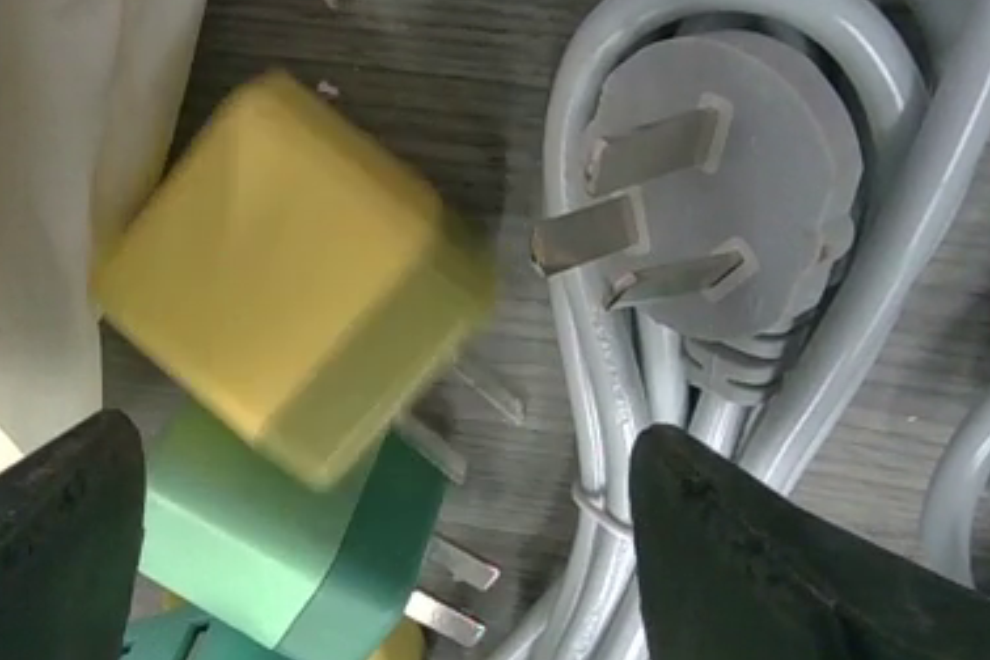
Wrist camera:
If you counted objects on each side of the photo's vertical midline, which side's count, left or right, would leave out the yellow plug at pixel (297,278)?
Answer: right
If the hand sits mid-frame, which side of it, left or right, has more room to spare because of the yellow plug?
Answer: right
